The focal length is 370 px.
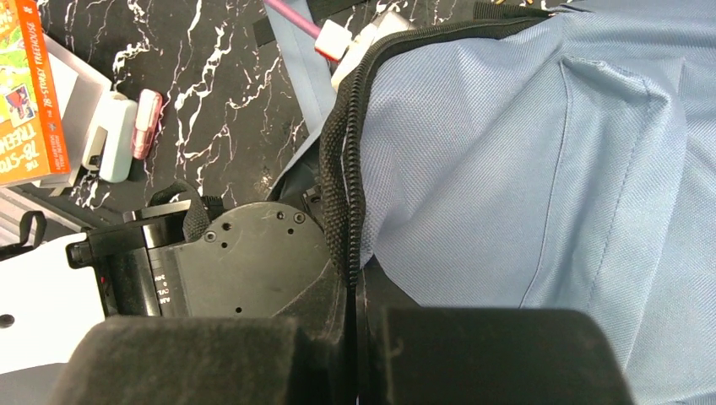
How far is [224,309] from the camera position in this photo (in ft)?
0.496

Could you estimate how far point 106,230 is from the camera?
0.187 metres

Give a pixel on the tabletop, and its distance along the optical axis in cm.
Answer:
(219, 93), 41.8 cm

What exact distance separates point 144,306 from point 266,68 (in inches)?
11.53

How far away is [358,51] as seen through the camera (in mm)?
195

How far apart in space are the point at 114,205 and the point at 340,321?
0.520 metres

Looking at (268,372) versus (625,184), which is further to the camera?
(625,184)

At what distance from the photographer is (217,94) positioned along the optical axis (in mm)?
419

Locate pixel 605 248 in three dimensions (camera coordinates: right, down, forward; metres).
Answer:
(0.160, 0.027, 0.234)

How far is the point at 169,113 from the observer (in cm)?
44.2

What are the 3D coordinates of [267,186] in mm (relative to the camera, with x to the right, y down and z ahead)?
(-103, -22, 412)

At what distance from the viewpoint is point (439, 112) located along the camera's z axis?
161 mm

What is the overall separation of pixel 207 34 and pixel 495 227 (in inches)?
15.06

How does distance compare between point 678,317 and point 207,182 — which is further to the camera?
point 207,182

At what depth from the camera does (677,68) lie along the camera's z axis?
0.248 meters

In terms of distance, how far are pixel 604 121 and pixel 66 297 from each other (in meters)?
0.330

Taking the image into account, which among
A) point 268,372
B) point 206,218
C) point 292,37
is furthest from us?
point 292,37

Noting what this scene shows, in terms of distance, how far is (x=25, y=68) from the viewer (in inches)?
15.69
